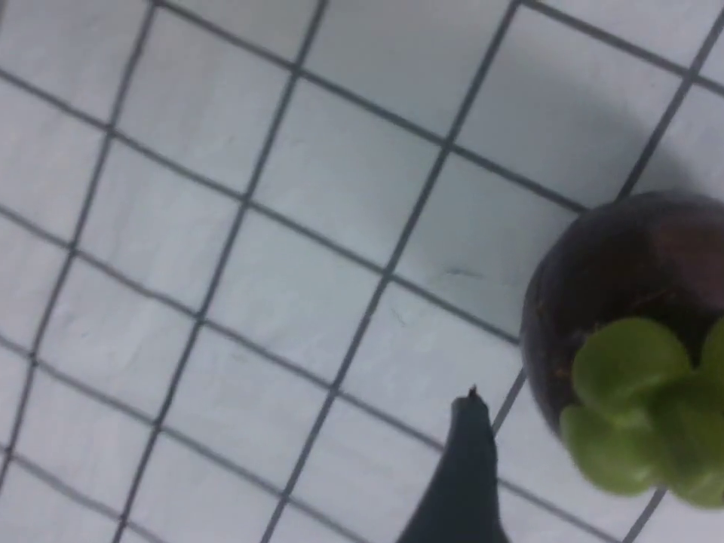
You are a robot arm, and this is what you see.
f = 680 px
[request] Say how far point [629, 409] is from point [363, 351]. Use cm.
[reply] 9.6 cm.
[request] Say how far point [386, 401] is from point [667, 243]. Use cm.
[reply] 10.2 cm.
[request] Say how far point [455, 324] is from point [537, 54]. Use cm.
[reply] 7.8 cm.
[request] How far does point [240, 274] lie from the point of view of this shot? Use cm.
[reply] 22.1 cm.
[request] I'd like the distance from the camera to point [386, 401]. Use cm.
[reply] 21.2 cm.
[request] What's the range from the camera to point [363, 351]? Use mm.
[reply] 212 mm.
